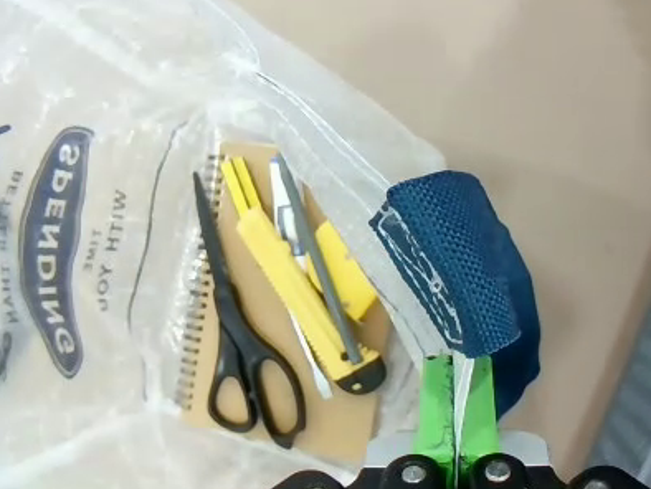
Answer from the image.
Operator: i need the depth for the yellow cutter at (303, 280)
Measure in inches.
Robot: 13.5
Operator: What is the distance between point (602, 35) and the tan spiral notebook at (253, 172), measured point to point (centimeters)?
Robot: 24.1
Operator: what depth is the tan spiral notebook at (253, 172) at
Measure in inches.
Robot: 14.1
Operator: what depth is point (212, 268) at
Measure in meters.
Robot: 0.369
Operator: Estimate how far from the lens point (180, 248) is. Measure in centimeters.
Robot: 37.1
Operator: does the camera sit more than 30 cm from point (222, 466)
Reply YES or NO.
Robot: YES
